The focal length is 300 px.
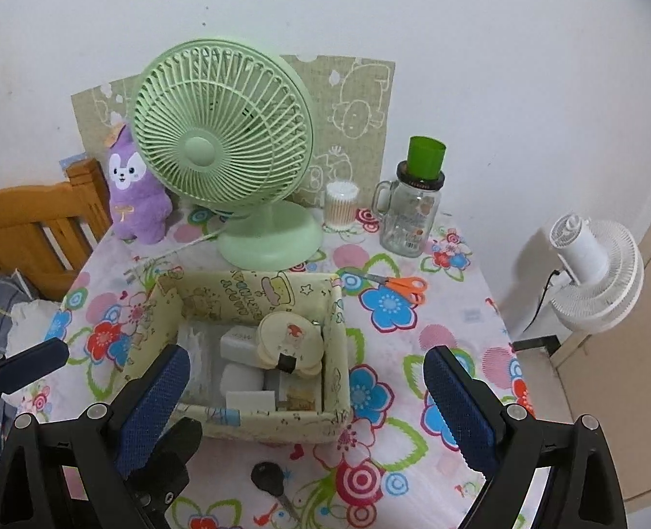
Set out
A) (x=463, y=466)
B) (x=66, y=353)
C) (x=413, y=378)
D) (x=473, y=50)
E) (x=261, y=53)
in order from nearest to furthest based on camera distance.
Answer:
(x=66, y=353) → (x=261, y=53) → (x=463, y=466) → (x=413, y=378) → (x=473, y=50)

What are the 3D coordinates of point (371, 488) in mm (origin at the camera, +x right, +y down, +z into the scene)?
(50, 221, 234)

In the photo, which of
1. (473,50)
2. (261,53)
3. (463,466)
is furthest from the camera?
(473,50)

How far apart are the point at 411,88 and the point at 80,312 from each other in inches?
25.52

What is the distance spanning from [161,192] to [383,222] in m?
0.38

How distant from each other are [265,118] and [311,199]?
12.88 inches

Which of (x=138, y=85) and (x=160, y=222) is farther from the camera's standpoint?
(x=160, y=222)

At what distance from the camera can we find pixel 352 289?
1.388 feet

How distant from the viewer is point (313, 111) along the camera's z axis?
0.26m

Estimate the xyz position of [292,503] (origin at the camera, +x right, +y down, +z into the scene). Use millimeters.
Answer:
(-28, 230, 219)

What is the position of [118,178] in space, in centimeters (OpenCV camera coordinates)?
(-34.7, -14.7, 40.3)

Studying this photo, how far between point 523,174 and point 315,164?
454 mm

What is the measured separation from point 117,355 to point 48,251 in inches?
23.34

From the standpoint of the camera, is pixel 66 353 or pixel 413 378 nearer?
pixel 66 353

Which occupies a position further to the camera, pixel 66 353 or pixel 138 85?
pixel 138 85

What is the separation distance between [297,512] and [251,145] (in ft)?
1.16

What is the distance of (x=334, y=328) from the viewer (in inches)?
10.58

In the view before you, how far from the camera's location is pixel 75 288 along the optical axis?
383mm

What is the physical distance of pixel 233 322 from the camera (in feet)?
1.13

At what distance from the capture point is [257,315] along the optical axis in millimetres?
338

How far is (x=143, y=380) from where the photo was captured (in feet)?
0.26

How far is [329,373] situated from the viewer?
0.851ft

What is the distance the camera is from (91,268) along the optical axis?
0.42m
